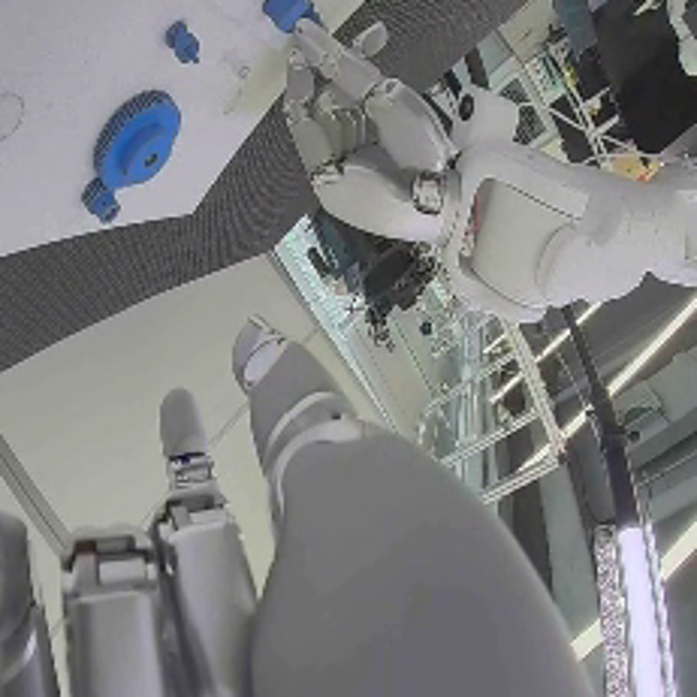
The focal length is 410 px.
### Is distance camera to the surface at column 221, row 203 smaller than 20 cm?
no

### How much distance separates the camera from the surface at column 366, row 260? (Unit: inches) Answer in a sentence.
The surface at column 366, row 260 is at a depth of 90.1 in.

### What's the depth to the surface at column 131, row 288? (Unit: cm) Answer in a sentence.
Along the camera's viewing axis, the surface at column 131, row 288 is 44.6 cm out.

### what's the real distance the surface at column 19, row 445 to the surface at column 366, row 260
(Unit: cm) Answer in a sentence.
The surface at column 366, row 260 lies at a distance from the surface at column 19, row 445 of about 188.6 cm.

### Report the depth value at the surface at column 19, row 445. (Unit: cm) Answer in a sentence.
Relative to the camera, the surface at column 19, row 445 sits at a depth of 63.6 cm.

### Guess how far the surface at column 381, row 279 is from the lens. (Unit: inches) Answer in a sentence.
The camera sees the surface at column 381, row 279 at a depth of 93.1 in.

